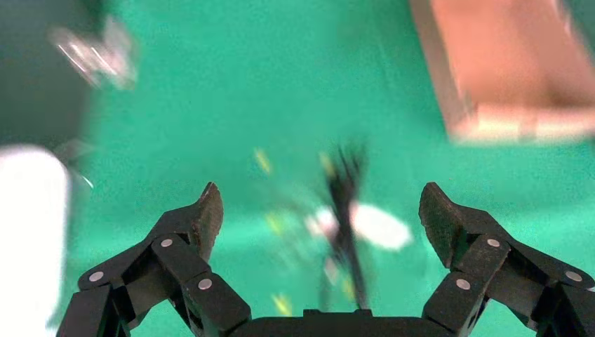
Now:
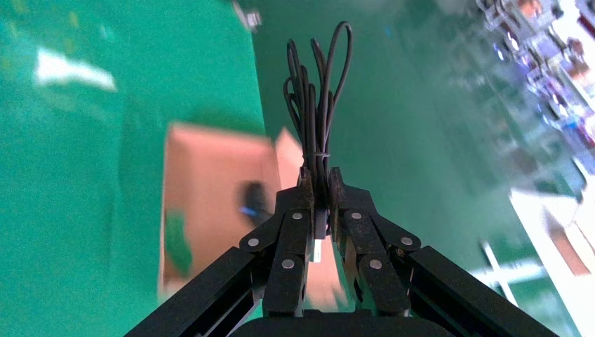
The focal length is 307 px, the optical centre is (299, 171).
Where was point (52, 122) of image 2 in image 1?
out of view
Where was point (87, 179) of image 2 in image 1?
[337, 26]
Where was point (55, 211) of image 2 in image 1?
[322, 53]
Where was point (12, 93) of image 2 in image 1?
out of view
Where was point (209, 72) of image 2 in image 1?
out of view
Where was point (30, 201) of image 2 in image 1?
[301, 45]
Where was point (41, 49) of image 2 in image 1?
out of view
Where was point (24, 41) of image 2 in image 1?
out of view
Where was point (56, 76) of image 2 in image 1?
out of view
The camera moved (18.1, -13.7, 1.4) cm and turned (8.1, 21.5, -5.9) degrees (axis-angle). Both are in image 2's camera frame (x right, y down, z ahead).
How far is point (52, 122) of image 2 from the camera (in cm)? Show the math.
Match in image 1: out of view, so can't triangulate
Depth ≈ 39.2 cm
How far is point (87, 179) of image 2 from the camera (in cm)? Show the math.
Match in image 1: (337, 26)
Lens distortion: small
Corrected for the turn = (337, 26) rotated by (-8.1, -21.5, 5.9) degrees = (233, 73)
Disparity in x = 233 − 87 = 146 px
Pixels from centre = 233 − 299 = -66 px
Depth = (focal length × move right − pixels from centre × move ahead) / disparity = (307 × 18.1 − (-66) × 1.4) / 146 = (5556.7 − (-92.4)) / 146 = 5649.1 / 146 = 38.7 cm
